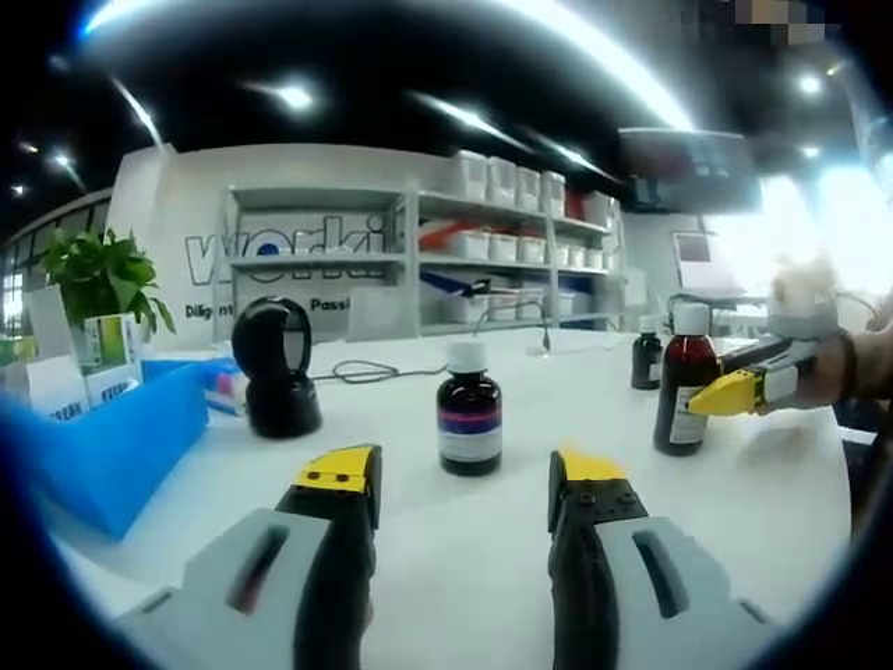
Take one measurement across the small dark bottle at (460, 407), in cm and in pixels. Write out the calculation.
True size ≈ 4.4 cm
Endpoints: (437, 407), (501, 407)
Apparent size = 501 - 437 = 64 px
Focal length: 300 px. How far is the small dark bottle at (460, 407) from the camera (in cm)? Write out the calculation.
Depth = focal length × true size / apparent size = 300 × 4.4 / 64 = 20.6 cm
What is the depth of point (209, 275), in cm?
195.3
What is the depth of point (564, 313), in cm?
314.7
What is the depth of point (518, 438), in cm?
25.4
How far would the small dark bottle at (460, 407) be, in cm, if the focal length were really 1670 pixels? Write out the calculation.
Depth = focal length × true size / apparent size = 1670 × 4.4 / 64 = 114.8 cm
